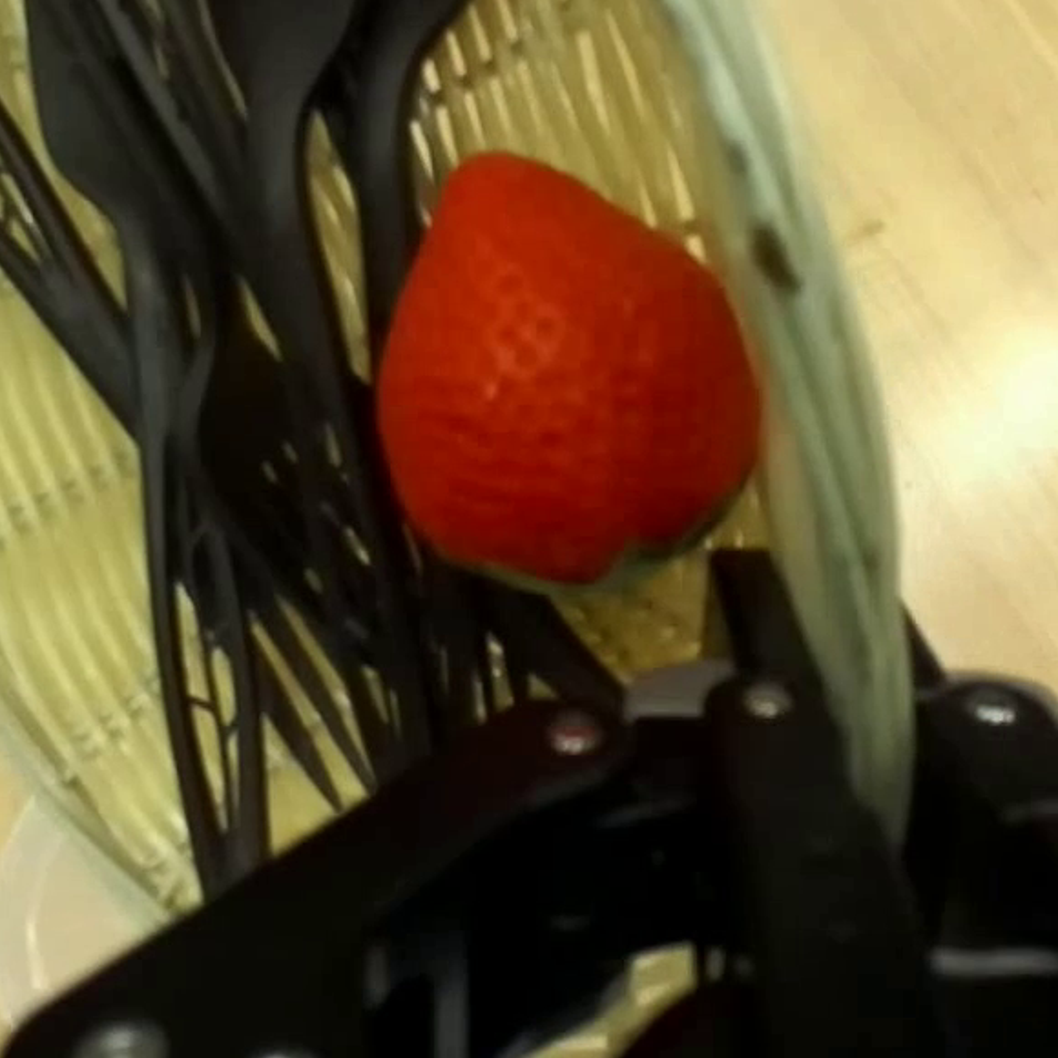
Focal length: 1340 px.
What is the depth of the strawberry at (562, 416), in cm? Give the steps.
Physical size ≈ 4.6 cm
Edges: (501, 575), (639, 221)
Apparent size = sqrt((639 - 501)^2 + (575 - 221)^2) = 380 px
Depth = focal length * physical size / apparent size = 1340 * 4.6 / 380 = 16.2 cm
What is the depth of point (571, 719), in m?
0.120
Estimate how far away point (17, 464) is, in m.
0.220
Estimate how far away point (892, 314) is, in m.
0.392
